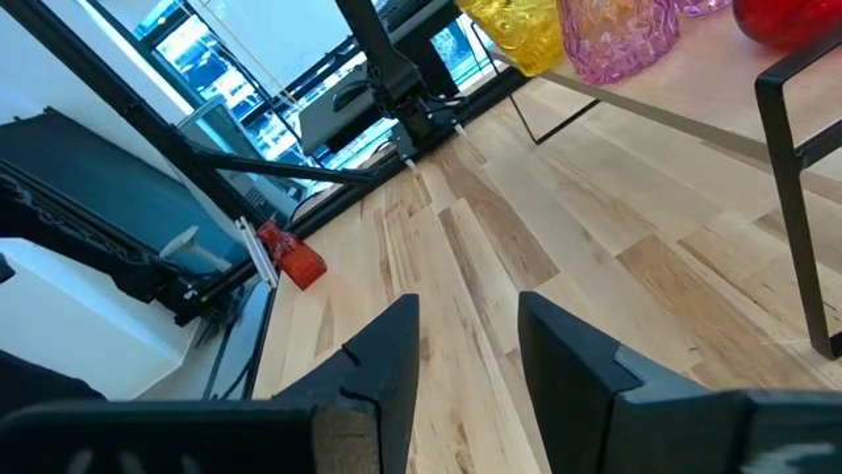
distance left right from fingers to the red vase @ column 782, row 24 in m? -> right by 0.152 metres
Find: distance between gripper tips and the pink vase @ column 621, row 32. Answer in m. -> 0.240 metres
How far ahead of the fingertips is the yellow vase @ column 521, row 21, measured along the gripper's pointing direction in m? -> 0.286 metres
Guess how far the red vase @ column 782, row 24 is from the lens. Answer in m. -> 0.196 metres
